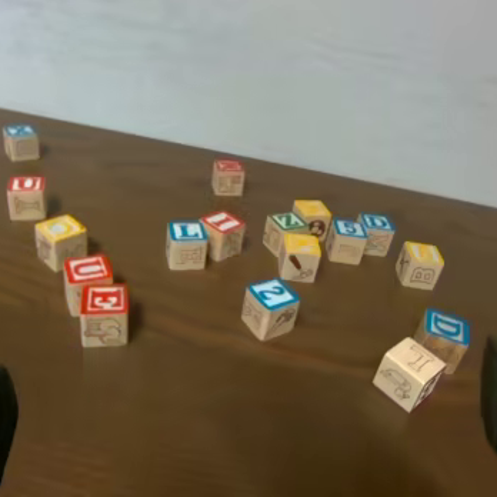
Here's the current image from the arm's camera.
> If you're looking at the pale block at (x=419, y=263) in the image and want to look at the cube at (x=60, y=233) next, which way do you shift your gaze, right or left?
Left
> Where would you grab the cube at (x=60, y=233), its left or right side, to pull it out toward the nearest side edge of the image?
Left
